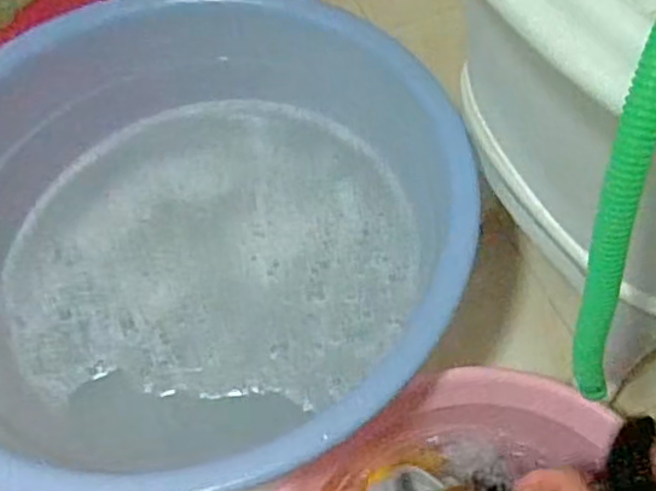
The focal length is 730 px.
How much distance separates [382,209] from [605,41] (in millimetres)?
455

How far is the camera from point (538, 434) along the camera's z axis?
0.65 m

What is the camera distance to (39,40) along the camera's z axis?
76.5cm

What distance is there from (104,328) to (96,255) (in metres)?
0.08

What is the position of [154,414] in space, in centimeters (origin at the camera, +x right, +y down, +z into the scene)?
(-15.0, 15.0, 68.7)

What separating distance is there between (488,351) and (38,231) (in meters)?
0.48

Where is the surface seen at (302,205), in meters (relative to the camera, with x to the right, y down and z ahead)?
(-0.024, -0.043, 0.785)

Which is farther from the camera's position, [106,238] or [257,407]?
[106,238]

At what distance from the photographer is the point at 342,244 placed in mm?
759

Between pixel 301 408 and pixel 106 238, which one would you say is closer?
pixel 301 408

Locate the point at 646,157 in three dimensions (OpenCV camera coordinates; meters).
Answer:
(0.137, -0.038, 0.297)

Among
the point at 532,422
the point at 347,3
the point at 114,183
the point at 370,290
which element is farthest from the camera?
the point at 347,3

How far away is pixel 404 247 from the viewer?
746 millimetres

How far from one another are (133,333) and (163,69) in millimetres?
294

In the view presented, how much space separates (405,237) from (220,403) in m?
0.24

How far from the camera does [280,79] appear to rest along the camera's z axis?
0.83m

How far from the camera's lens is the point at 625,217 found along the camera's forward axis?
0.31m

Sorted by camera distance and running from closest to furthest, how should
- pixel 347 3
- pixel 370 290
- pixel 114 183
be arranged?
pixel 370 290
pixel 114 183
pixel 347 3

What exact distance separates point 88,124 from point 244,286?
0.25 meters

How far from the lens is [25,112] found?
30.54 inches

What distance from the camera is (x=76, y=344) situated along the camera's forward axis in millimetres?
732

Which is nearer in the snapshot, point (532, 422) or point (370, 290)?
point (532, 422)

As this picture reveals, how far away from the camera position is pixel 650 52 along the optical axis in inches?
11.30
